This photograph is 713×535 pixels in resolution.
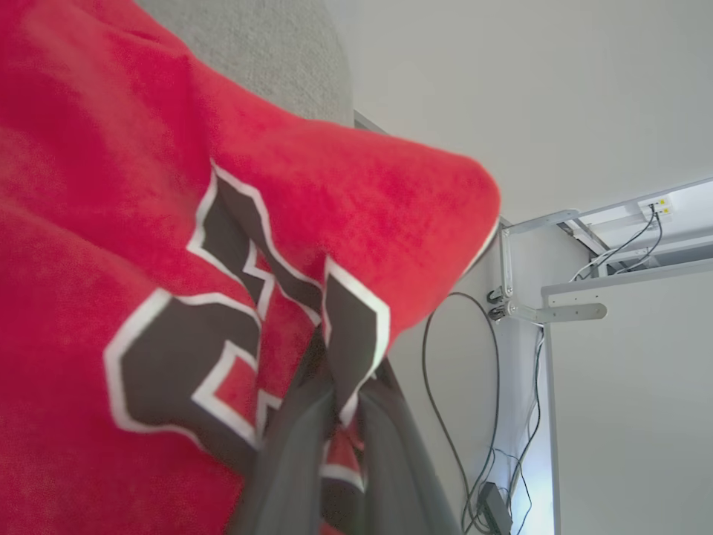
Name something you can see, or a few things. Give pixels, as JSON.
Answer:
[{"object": "garment", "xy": [50, 222]}]

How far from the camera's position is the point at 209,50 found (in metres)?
0.19

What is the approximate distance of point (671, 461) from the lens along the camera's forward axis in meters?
0.67

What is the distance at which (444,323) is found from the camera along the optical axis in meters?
0.72

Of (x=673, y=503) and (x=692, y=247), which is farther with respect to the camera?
(x=692, y=247)

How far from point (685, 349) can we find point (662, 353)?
38 mm

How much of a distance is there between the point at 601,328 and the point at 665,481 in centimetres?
29.9

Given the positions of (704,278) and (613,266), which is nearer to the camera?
(704,278)

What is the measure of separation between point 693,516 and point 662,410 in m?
0.18

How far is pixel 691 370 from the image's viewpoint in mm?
696

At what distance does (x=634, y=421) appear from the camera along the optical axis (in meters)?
0.73

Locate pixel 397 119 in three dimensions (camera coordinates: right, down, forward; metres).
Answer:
(0.078, -0.283, 0.703)

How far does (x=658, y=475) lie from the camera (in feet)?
2.21

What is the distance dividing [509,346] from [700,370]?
0.34 metres

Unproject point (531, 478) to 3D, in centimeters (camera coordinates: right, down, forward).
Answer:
(37.6, 45.5, 79.8)

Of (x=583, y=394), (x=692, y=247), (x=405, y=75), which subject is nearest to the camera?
(x=405, y=75)

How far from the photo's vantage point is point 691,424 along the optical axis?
66.9 centimetres

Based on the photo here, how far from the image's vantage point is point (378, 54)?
0.58 m
